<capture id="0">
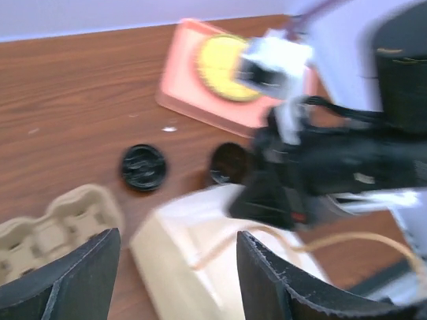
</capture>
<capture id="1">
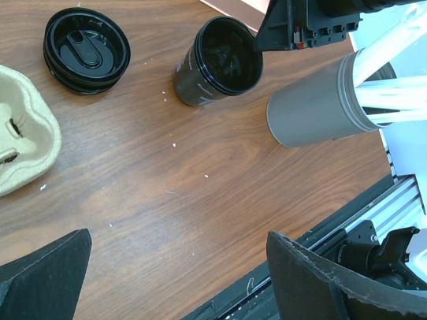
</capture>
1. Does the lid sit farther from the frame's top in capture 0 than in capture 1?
yes
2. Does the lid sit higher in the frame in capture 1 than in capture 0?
yes
